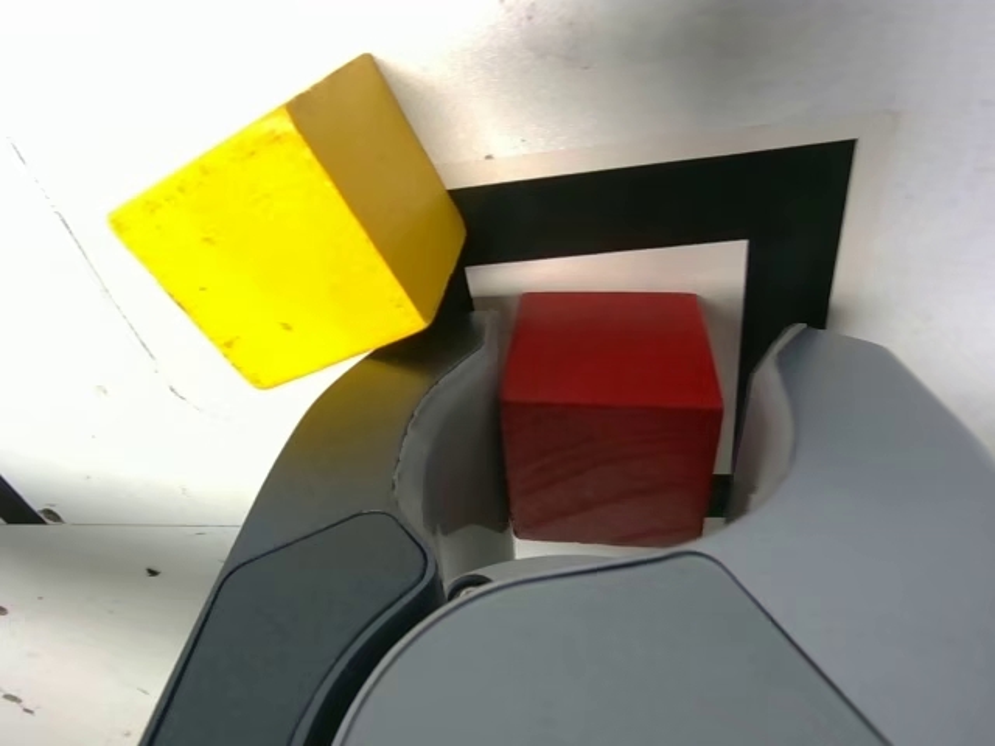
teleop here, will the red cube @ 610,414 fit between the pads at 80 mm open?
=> Yes.
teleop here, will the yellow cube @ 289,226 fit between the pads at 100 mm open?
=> Yes.
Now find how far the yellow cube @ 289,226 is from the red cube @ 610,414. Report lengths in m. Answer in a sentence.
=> The red cube @ 610,414 and the yellow cube @ 289,226 sit about 0.063 m from each other.
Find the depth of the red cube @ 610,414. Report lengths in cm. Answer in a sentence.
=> The red cube @ 610,414 appears at a camera distance of 10.9 cm.
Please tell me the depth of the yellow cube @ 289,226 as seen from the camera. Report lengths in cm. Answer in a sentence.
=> The camera is separated from the yellow cube @ 289,226 by 9.6 cm.
